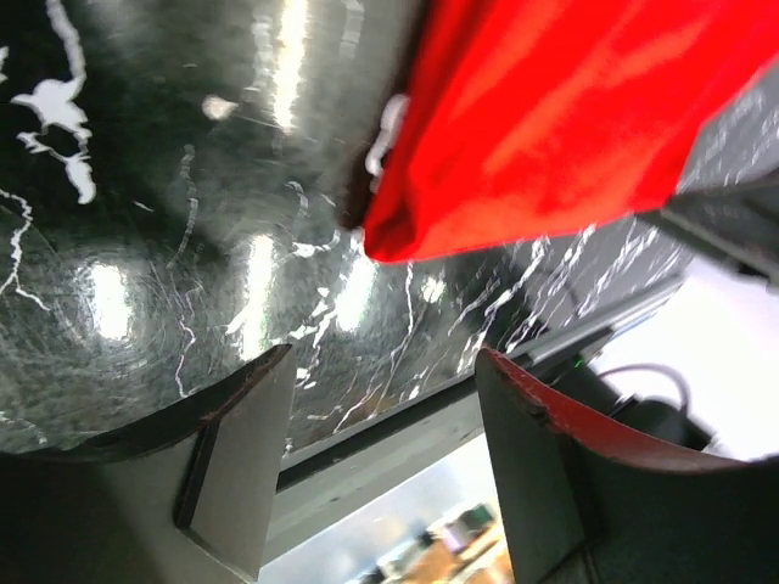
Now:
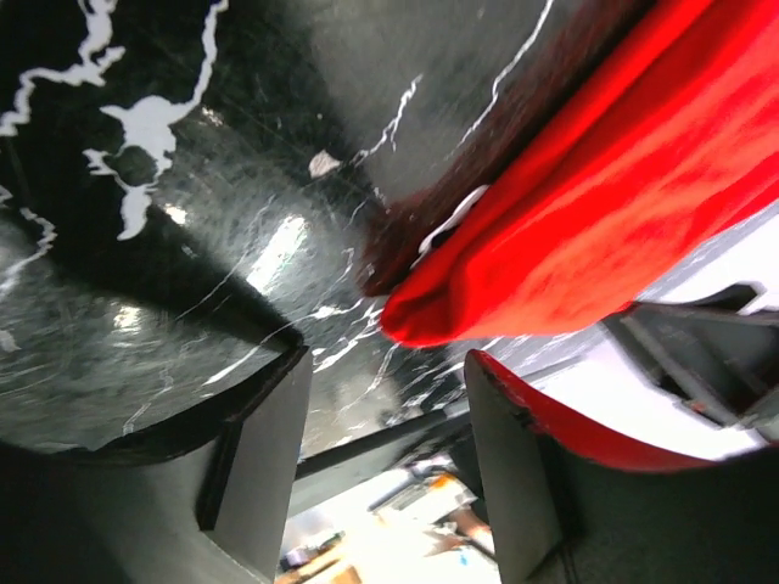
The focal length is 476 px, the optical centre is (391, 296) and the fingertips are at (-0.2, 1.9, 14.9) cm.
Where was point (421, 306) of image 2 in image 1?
[393, 225]
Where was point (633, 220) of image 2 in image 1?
[594, 91]
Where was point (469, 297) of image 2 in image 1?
[419, 202]
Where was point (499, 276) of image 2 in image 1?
[448, 175]
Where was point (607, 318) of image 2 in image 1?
[645, 214]
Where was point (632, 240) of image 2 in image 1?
[607, 112]
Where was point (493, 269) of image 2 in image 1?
[438, 170]
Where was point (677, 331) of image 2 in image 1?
[725, 208]
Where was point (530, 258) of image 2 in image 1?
[471, 150]
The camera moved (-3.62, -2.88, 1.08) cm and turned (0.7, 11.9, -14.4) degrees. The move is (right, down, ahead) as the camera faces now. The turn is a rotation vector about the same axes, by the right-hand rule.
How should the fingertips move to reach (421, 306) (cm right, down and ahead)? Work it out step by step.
In image 1: (393, 225)
Lens distortion: small
Corrected for the turn = (393, 225) rotated by (-0.7, -11.9, 14.4) degrees = (311, 220)
Disparity in x = 311 - 421 = -110 px
Pixels from centre = 311 - 391 = -80 px
Depth = (focal length · move right - pixels from centre · move ahead) / disparity = (476 · (-3.62) - (-80) · 1.08) / (-110) = (-1723.12 - (-86.4)) / (-110) = -1636.72 / (-110) = 14.9 cm
Right of the camera = (x - centre x) · depth / focal length = (421 - 391) · 14.9 / 476 = 0.9 cm
Down from the camera = (y - centre y) · depth / focal length = (306 - 296) · 14.9 / 476 = 0.3 cm
Offset = (right, down, depth) - fingertips = (0.9, 0.3, 14.9) - (-0.2, 1.9, 14.9) = (1.1, -1.6, 0.0) cm
If I closed now, would that point be between the fingertips? maybe
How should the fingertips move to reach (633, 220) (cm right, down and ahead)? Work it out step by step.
In image 1: (594, 91)
Lens distortion: small
Corrected for the turn = (594, 91) rotated by (-0.7, -11.9, 14.4) degrees = (525, 153)
Disparity in x = 525 - 633 = -108 px
Pixels from centre = 525 - 391 = 134 px
Depth = (focal length · move right - pixels from centre · move ahead) / disparity = (476 · (-3.62) - 134 · 1.08) / (-108) = (-1723.12 - 144.72) / (-108) = -1867.84 / (-108) = 17.3 cm
Right of the camera = (x - centre x) · depth / focal length = (633 - 391) · 17.3 / 476 = 8.8 cm
Down from the camera = (y - centre y) · depth / focal length = (220 - 296) · 17.3 / 476 = -2.8 cm
Offset = (right, down, depth) - fingertips = (8.8, -2.8, 17.3) - (-0.2, 1.9, 14.9) = (9.0, -4.7, 2.4) cm
If I closed now, would that point be between the fingertips? no
